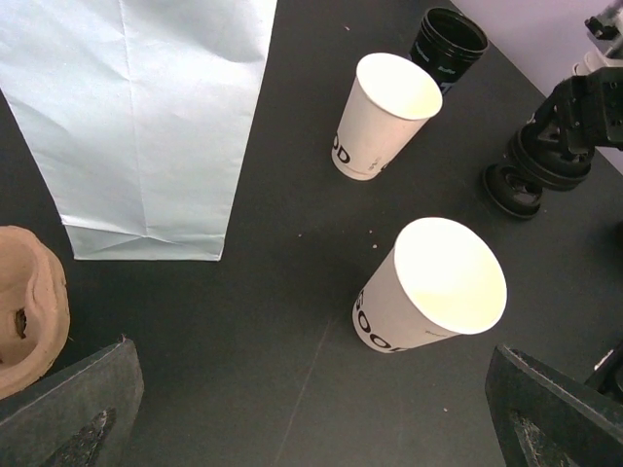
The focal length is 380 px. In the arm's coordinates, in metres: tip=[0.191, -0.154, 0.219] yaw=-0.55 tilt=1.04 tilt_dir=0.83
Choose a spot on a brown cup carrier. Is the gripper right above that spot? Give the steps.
Brown cup carrier: at (33, 292)
Where the gripper would land: (223, 438)
Offset right in the image ≈ -0.130 m
Offset up in the image ≈ 0.070 m
Image right, in the arm's axes = (cos(yaw), sin(yaw)) = (cos(-0.55), sin(-0.55)) = (0.853, -0.523)
Image up, in the arm's axes = (-sin(yaw), cos(yaw)) = (0.523, 0.853)
Move = offset right × image right + offset up × image up = -0.130 × (0.853, -0.523) + 0.070 × (0.523, 0.853) = (-0.074, 0.128) m
New position = tip + move = (0.191, -0.154) + (-0.074, 0.128) = (0.117, -0.026) m
Length of the move = √((-0.074)² + 0.128²) = 0.148 m
Lined up (within 0.02 m)? 0.148 ≥ 0.02, so no
